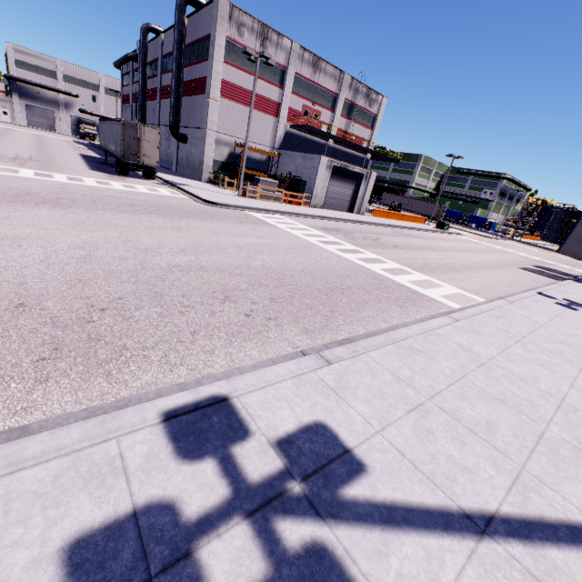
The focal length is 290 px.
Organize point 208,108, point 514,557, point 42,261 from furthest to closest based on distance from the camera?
point 208,108
point 42,261
point 514,557

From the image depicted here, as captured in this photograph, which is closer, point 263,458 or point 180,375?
point 263,458

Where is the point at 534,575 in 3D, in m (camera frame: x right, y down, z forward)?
(2.08, 2.42, 2.48)

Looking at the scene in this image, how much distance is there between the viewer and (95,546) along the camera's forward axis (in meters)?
2.05

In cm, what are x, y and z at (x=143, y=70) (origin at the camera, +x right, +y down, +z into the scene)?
(-1920, -2865, 3781)

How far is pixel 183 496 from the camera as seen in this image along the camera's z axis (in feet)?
8.09

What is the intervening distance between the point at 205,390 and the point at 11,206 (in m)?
11.0

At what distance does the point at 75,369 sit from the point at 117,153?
82.3 ft

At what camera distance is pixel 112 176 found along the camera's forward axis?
69.9 feet

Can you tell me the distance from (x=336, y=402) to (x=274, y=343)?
72.8 inches

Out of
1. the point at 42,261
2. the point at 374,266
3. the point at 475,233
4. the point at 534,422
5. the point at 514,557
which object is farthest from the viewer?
the point at 475,233

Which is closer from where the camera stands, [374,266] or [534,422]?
[534,422]

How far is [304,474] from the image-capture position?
113 inches

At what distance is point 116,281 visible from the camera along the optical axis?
20.9 ft

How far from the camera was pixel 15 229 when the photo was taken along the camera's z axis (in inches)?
311

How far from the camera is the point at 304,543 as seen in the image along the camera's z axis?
2336 mm

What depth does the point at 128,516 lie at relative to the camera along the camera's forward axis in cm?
225

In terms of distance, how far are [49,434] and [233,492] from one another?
1778 mm

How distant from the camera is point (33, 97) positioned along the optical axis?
2549 inches

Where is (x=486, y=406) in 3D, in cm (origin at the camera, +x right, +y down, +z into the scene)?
(308, 182, 457)

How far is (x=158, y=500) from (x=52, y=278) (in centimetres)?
548

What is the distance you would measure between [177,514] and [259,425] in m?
1.15

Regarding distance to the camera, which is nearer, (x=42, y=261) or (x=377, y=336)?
(x=377, y=336)
